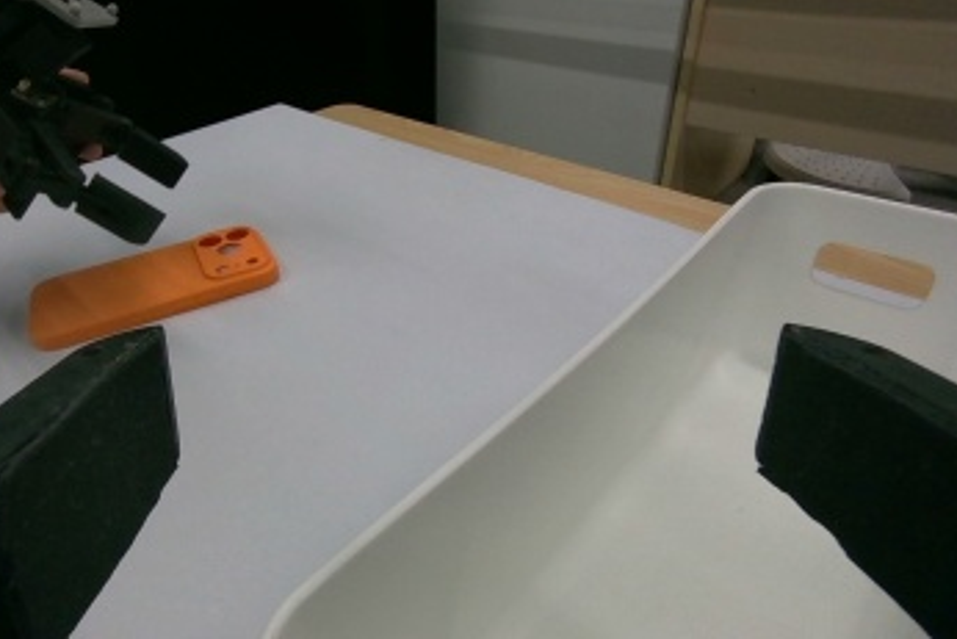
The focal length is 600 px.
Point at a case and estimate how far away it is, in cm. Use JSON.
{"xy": [150, 291], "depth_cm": 37.3}
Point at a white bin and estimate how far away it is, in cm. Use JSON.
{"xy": [712, 515], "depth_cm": 22.9}
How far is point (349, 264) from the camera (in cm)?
40.9
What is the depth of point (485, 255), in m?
0.41
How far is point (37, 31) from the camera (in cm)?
30.4
